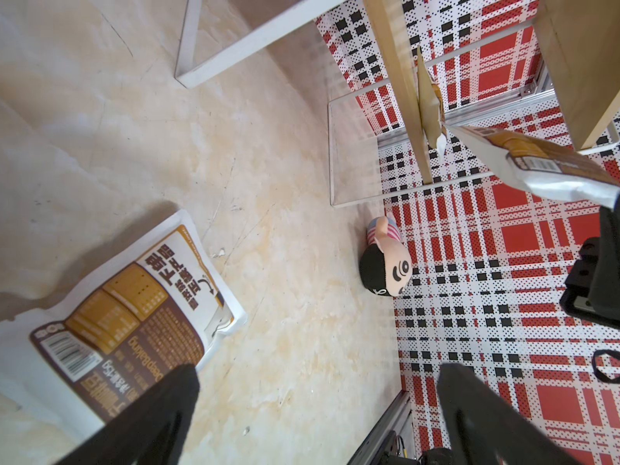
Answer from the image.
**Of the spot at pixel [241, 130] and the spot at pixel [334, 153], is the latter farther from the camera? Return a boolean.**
true

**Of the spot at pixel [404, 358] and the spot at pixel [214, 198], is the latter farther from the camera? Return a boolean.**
false

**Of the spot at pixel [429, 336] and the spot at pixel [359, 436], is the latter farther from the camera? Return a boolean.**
false

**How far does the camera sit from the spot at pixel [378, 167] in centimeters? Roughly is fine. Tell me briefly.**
81 cm, roughly.

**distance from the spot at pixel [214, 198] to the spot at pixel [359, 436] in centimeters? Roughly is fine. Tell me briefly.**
My estimate is 41 cm.

